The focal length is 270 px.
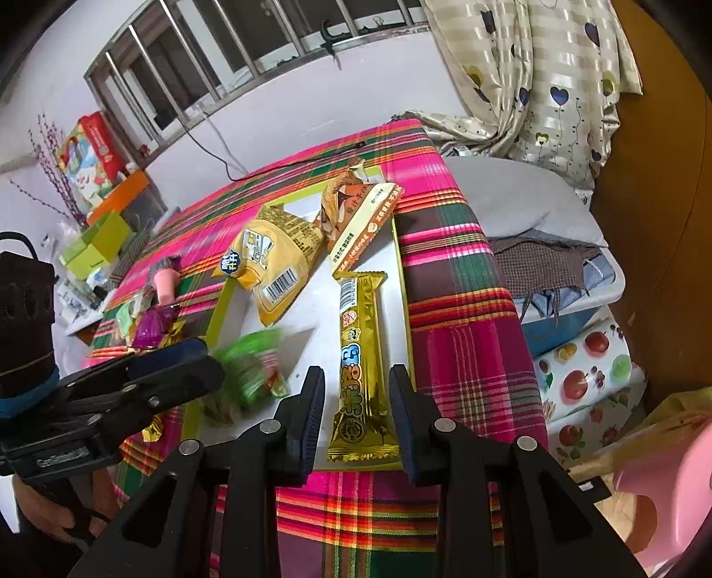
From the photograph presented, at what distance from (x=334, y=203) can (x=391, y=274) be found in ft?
0.239

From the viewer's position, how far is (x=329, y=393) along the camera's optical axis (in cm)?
16.6

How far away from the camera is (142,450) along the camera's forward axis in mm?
187

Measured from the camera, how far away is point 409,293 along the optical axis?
0.644 feet

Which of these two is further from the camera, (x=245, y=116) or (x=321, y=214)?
(x=245, y=116)

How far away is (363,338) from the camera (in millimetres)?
154

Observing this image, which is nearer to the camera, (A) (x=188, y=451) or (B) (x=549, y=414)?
(A) (x=188, y=451)

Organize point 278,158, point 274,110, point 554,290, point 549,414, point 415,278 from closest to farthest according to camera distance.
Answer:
point 415,278 < point 554,290 < point 549,414 < point 274,110 < point 278,158

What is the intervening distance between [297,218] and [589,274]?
0.577m

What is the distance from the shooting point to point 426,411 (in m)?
0.086

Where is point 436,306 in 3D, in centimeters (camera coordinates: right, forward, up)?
(5.6, 18.1, -0.3)

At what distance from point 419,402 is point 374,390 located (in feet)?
0.156

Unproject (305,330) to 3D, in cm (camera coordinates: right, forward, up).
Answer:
(-3.8, 20.5, -2.1)

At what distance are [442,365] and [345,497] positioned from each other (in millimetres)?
96

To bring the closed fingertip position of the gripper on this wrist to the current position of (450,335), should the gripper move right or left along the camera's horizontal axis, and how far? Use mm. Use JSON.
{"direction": "right", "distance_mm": 59}

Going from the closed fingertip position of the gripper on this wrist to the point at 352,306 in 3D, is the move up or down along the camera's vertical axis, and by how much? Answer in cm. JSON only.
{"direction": "up", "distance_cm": 3.4}

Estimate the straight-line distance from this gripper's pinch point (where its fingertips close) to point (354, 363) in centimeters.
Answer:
1.6

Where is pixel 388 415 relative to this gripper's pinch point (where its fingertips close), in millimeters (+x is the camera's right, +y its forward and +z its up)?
(16, 2, -21)

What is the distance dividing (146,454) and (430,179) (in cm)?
43.2

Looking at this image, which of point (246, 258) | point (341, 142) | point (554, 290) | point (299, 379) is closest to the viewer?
point (299, 379)

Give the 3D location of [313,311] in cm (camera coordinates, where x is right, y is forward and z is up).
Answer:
(-3.3, 21.4, -0.8)

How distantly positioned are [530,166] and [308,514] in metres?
0.777

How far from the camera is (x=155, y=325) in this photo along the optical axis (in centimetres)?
26.1

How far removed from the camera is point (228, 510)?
44 mm

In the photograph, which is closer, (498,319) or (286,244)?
(498,319)

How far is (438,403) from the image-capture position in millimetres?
141

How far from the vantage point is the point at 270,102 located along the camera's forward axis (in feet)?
1.876
